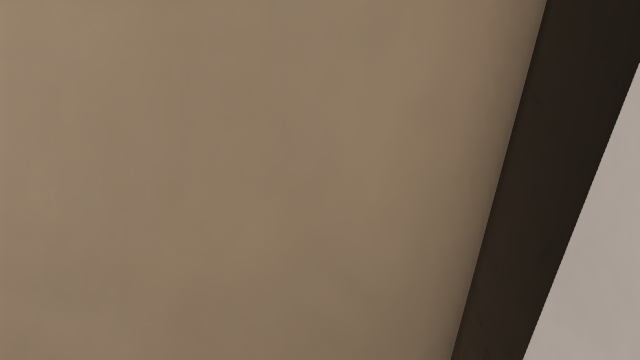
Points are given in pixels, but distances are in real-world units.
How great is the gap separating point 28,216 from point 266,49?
0.925 feet

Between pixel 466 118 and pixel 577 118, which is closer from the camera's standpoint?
pixel 577 118

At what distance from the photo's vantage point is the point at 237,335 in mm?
583

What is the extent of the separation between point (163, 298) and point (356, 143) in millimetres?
274

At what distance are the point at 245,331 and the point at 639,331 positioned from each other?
16.74 inches

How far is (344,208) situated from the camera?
0.49 m

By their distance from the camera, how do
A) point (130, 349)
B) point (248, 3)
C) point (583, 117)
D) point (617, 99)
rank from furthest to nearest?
point (130, 349)
point (248, 3)
point (583, 117)
point (617, 99)

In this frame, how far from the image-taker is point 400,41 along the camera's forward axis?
39.7cm

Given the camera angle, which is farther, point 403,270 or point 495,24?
point 403,270

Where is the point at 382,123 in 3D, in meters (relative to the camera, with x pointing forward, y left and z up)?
(0.437, -0.054, 0.048)

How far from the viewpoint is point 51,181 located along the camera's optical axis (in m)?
0.46

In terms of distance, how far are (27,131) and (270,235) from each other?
232mm

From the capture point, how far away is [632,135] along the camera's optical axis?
0.807 feet

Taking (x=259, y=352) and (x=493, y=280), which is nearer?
(x=493, y=280)

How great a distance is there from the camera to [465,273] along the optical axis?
540 mm

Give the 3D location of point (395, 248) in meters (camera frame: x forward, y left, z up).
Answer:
(0.517, -0.077, -0.070)

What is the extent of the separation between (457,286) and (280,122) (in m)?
0.27

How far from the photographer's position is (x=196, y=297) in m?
0.55

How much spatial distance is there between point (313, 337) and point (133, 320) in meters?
0.20

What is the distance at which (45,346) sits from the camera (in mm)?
582

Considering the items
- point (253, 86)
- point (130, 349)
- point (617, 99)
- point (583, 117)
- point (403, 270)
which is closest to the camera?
point (617, 99)

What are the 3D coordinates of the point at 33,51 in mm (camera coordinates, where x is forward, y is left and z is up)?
(392, 221, 99)

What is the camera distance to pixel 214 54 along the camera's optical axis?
0.40 m
